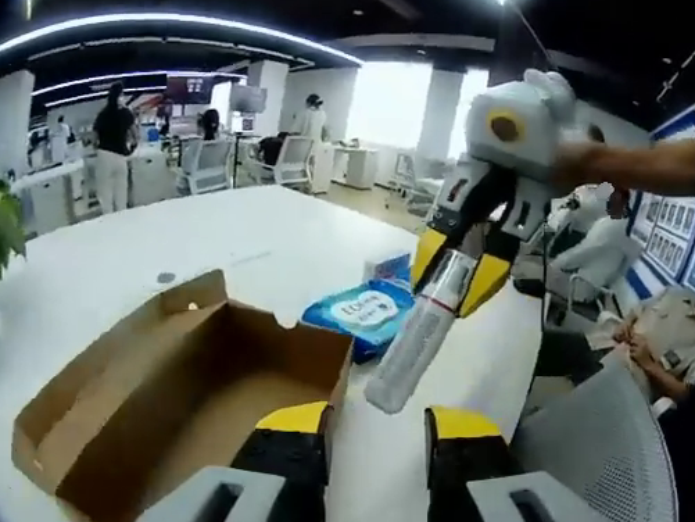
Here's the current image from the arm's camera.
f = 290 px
Checking point column 247, row 156 against point column 455, row 460, the one with less depth is point column 455, row 460.
Checking point column 573, row 290 against point column 307, row 369, the one with less depth is point column 307, row 369.
Checking point column 348, row 231 against point column 244, row 433, the one with less depth is point column 244, row 433.
The range from the camera to point column 451, row 42 is 288.2 cm.
